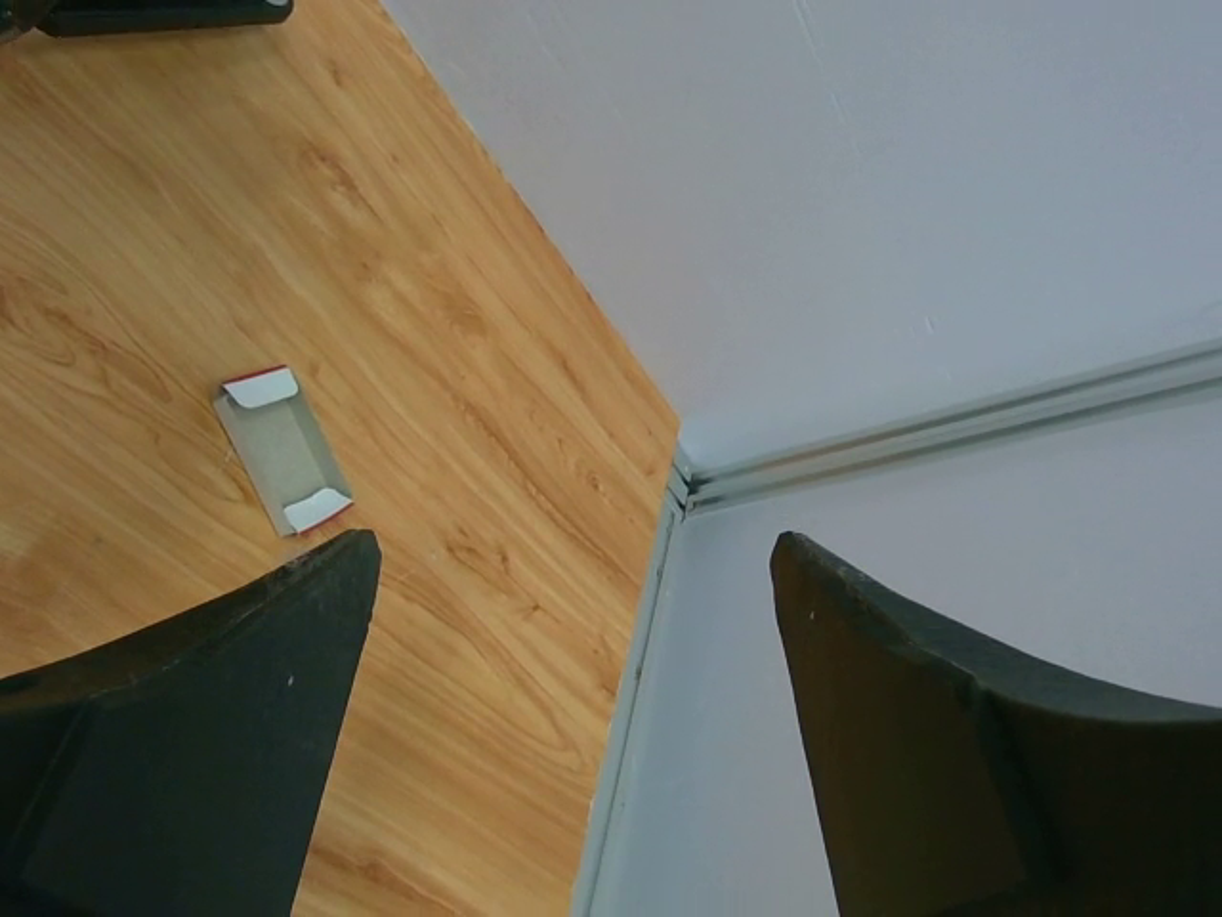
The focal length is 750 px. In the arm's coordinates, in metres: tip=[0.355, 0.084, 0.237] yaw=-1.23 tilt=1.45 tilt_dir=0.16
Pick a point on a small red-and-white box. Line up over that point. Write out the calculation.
Small red-and-white box: at (285, 451)
Where the gripper would land: (77, 676)
Offset right in the image ≈ 0.052 m
Offset up in the image ≈ 0.110 m
Image right, in the arm's axes = (cos(yaw), sin(yaw)) = (cos(-1.23), sin(-1.23)) = (0.334, -0.942)
Image up, in the arm's axes = (-sin(yaw), cos(yaw)) = (0.942, 0.334)
Move = offset right · image right + offset up · image up = 0.052 · (0.334, -0.942) + 0.110 · (0.942, 0.334) = (0.121, -0.012) m
Target = tip + move = (0.355, 0.084) + (0.121, -0.012) = (0.476, 0.072) m
Distance to move = √(0.121² + (-0.012)²) = 0.122 m
Lined up to begin with (within 0.02 m)? 0.122 ≥ 0.02, so no
